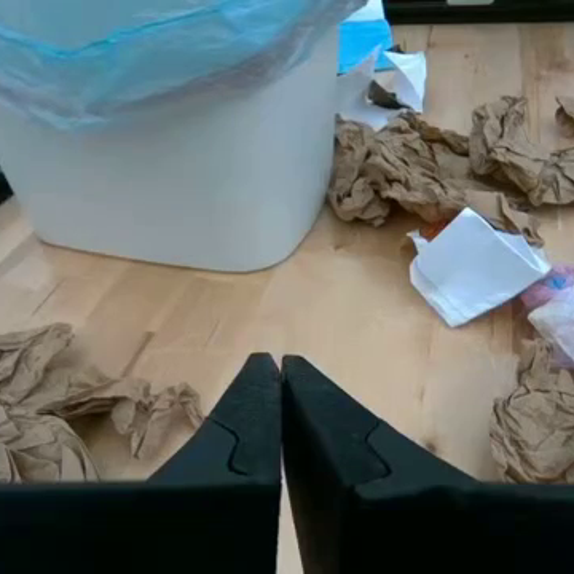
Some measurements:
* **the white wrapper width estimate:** 4.9 cm
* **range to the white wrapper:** 24.3 cm
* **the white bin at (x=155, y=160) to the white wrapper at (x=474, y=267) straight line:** 16.2 cm
